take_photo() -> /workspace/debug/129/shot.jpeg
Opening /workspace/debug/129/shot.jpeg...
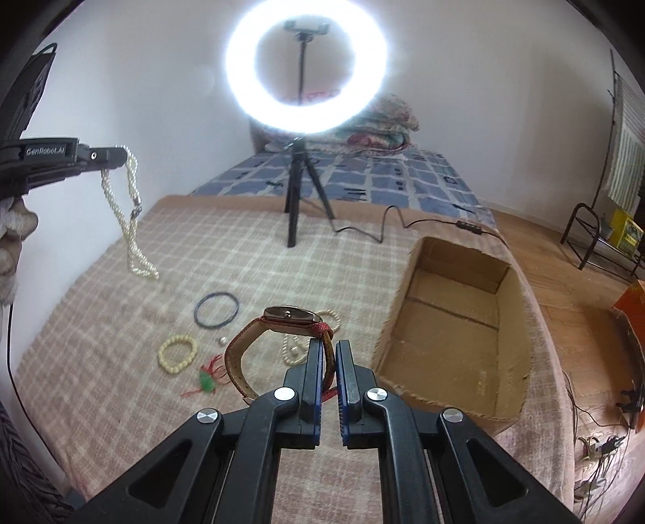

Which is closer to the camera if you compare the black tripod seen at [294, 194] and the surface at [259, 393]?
surface at [259, 393]
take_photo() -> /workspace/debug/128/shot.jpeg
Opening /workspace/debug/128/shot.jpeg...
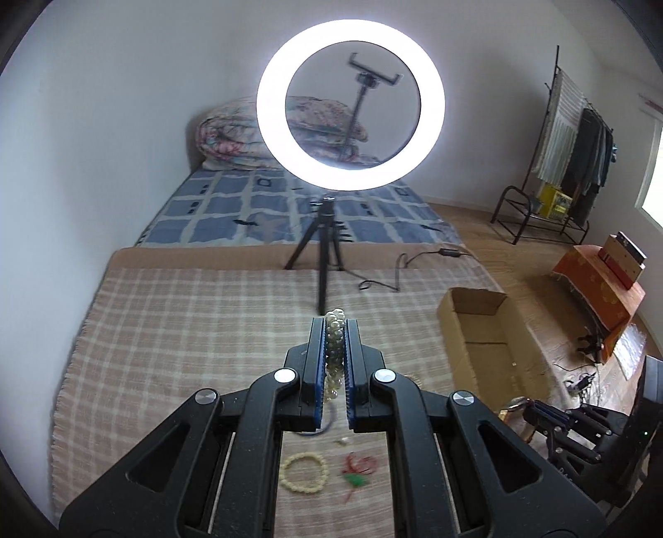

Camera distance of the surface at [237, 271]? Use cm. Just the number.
49.8
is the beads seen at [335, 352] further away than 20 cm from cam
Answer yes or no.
no
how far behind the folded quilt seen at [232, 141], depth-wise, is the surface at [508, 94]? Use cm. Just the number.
39.8
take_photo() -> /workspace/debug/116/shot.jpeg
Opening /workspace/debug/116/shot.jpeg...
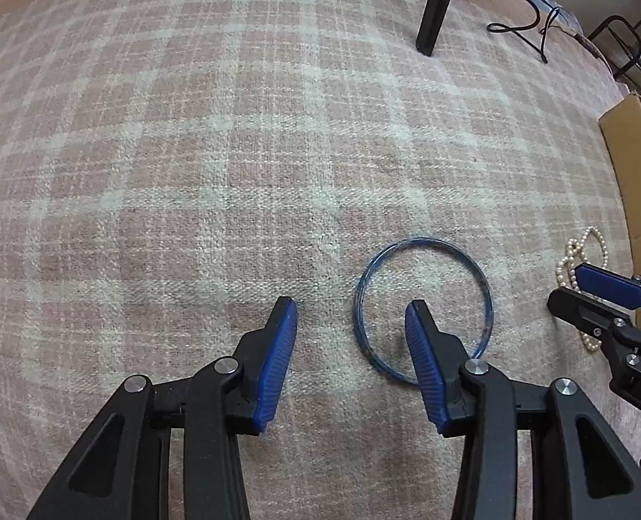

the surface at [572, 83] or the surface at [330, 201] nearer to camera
surface at [330, 201]
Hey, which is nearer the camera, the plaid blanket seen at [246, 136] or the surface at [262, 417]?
surface at [262, 417]
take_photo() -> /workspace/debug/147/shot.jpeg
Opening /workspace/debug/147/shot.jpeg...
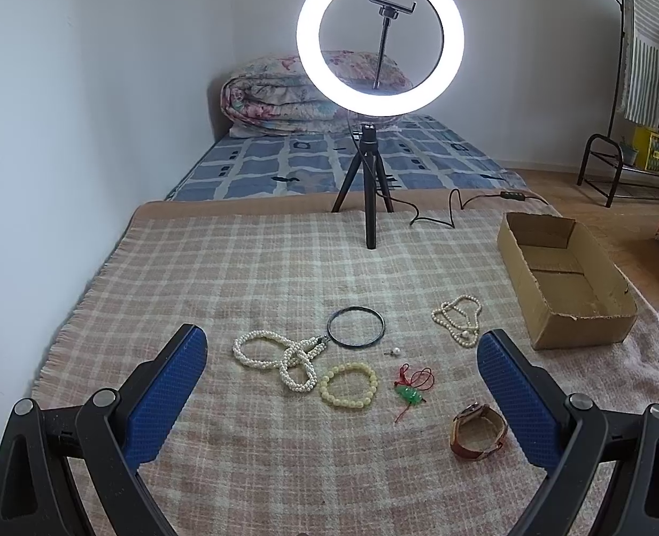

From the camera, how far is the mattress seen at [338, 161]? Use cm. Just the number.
94.4
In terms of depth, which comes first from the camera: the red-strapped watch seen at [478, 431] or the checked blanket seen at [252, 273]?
red-strapped watch
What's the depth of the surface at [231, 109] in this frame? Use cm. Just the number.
108.4
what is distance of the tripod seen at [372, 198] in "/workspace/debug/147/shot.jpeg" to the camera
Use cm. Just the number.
54.4
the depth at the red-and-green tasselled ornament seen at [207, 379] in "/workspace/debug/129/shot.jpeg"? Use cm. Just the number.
25.0
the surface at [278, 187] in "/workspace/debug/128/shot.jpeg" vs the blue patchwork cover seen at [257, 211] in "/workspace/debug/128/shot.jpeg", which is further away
surface at [278, 187] in "/workspace/debug/128/shot.jpeg"
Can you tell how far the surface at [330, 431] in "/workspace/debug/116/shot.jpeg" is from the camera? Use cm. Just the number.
11.7
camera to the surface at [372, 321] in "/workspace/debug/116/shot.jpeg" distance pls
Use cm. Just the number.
13.0
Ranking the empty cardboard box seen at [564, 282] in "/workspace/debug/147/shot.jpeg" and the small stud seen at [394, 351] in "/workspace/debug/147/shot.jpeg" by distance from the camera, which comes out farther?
empty cardboard box
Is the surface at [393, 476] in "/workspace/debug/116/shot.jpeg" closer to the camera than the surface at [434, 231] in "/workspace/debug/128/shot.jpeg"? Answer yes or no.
yes
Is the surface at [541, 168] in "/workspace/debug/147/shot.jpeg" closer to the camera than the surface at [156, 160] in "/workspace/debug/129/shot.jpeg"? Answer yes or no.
no
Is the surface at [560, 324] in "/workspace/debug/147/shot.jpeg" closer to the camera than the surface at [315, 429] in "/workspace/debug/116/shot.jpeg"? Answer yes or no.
no
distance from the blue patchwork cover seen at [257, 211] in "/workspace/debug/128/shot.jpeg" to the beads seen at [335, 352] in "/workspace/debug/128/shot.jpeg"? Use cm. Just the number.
68.0
